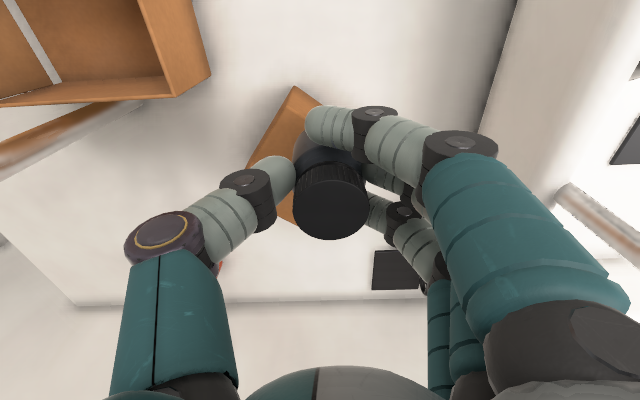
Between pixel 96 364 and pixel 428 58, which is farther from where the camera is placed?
pixel 96 364

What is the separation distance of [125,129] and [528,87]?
19.33 inches

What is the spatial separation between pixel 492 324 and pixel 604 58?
0.255 meters

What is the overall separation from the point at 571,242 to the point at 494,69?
1.128 ft

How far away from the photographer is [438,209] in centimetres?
9.2

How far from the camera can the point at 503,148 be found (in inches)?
11.97

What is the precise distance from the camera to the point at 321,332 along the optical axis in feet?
1.797

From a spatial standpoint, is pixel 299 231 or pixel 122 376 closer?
pixel 122 376

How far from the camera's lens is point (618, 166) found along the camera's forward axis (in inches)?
14.81

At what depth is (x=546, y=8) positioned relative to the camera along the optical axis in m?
0.238

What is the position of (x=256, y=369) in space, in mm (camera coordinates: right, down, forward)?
(-119, 317, 498)

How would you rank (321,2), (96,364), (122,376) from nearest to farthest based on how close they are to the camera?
(122,376)
(321,2)
(96,364)

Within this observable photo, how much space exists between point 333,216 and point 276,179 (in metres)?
0.045

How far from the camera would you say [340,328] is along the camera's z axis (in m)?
0.552

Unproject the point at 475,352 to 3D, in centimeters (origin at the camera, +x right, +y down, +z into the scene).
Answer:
(4.8, 4.7, 8.2)

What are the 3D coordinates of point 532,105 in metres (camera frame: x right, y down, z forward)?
(0.206, -0.092, 0.258)

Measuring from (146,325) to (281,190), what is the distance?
0.353 feet

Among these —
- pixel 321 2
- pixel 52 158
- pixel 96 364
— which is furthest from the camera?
pixel 96 364

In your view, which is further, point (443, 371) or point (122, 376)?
point (443, 371)

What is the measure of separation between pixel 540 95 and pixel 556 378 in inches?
11.47

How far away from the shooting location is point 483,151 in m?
0.103

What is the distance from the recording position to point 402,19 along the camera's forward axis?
29.5cm

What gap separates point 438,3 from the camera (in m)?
0.286
